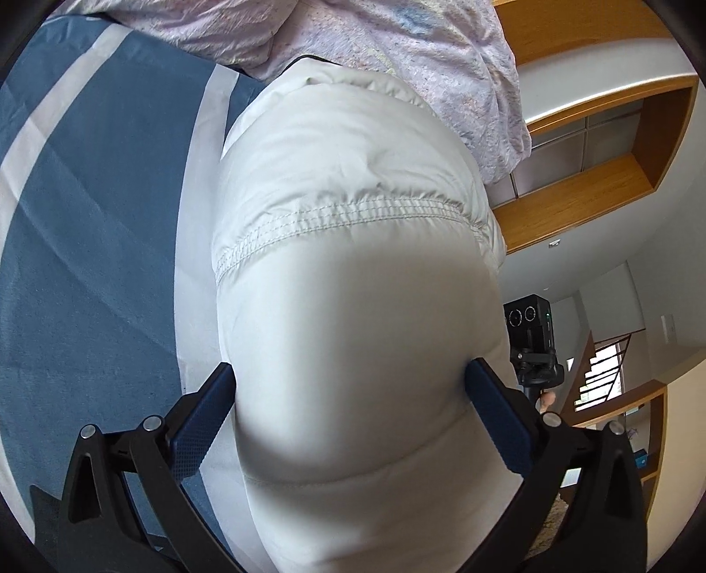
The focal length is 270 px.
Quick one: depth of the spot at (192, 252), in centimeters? Maybe 13.0 centimeters.
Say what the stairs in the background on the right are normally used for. Moving between floors
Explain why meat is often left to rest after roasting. Resting lets the juices settle back through the meat so that fewer run out when it is cut.
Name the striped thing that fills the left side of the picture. Blue and white striped fabric
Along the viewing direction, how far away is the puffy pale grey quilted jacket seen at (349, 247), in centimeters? 9.4 centimeters.
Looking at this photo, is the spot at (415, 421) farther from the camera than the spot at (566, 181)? no
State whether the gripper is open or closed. The gripper is open, with its fingers apart around the puffy white item.
